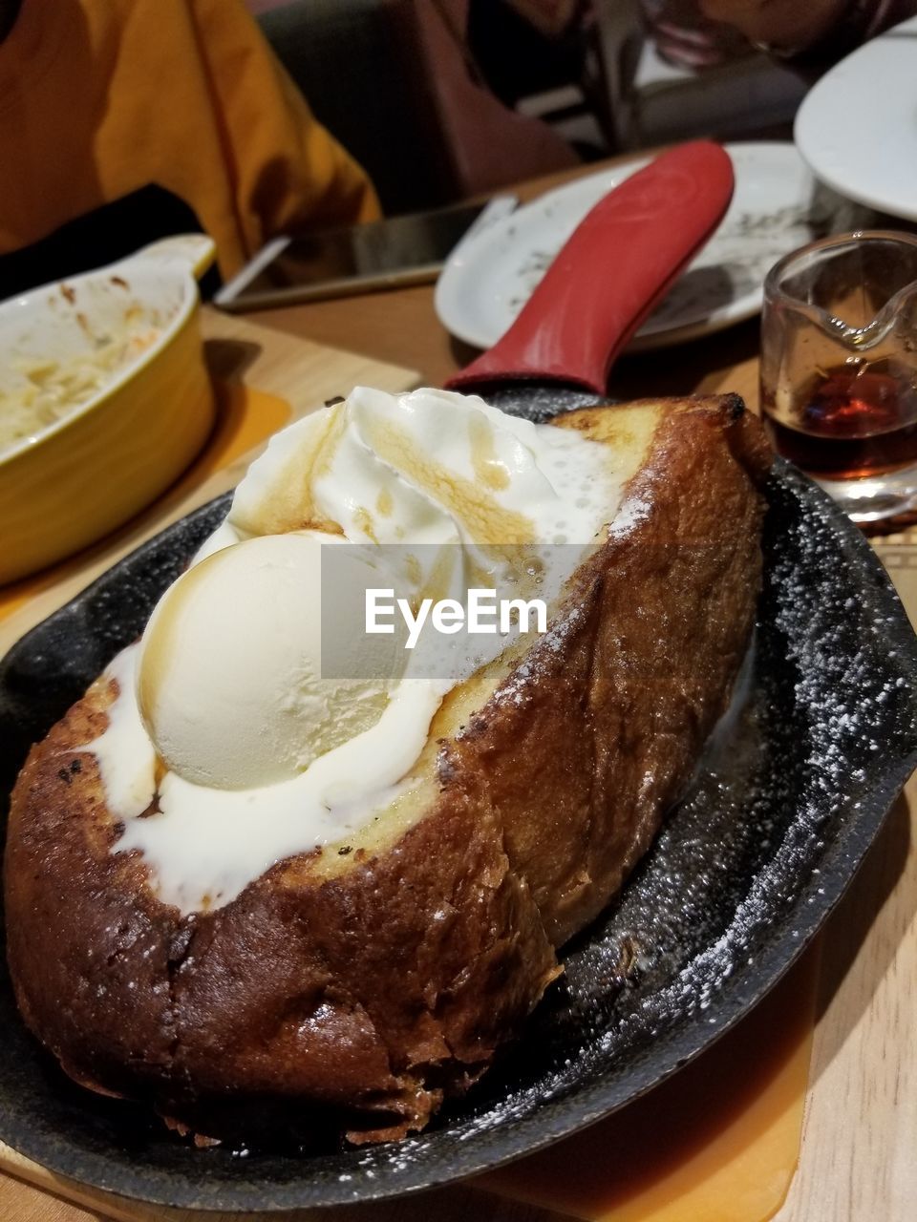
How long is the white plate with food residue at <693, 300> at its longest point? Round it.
16 cm
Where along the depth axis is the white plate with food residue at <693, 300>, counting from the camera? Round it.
57 cm
